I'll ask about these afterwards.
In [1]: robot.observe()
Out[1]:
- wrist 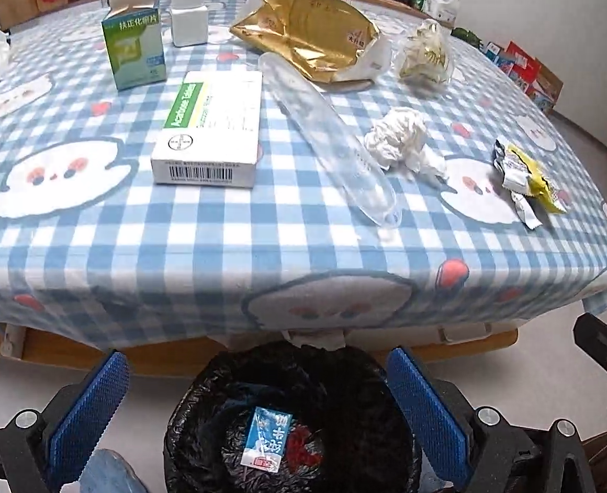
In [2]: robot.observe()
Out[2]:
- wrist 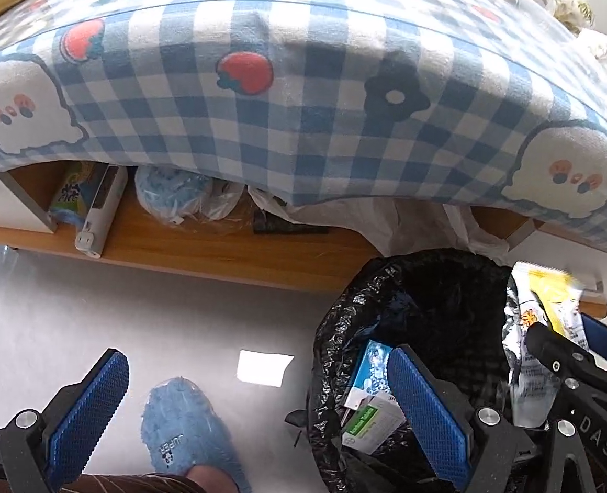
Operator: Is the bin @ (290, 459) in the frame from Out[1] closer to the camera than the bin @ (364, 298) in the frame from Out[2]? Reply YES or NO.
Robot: NO
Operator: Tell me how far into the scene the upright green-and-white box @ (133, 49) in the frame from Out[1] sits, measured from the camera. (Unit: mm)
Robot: 211mm
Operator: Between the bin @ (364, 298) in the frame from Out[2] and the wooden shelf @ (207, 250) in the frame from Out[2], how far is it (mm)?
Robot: 204mm
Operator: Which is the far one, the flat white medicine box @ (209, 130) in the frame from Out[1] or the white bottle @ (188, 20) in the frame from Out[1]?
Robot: the white bottle
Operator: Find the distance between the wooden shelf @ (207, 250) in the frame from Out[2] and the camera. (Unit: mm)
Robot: 378mm
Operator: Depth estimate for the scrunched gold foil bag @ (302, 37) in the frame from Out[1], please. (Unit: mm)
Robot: 309mm
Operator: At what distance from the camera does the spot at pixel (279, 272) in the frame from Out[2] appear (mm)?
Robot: 379mm
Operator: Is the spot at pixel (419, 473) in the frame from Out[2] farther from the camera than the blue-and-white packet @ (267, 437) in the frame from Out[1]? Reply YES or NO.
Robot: NO
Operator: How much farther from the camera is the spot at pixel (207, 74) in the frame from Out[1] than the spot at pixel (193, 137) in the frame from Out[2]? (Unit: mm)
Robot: 67mm
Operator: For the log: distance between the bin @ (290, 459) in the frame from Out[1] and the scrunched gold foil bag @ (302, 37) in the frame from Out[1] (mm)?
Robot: 626mm
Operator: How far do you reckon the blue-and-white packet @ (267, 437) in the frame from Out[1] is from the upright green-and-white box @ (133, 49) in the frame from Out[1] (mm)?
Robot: 560mm
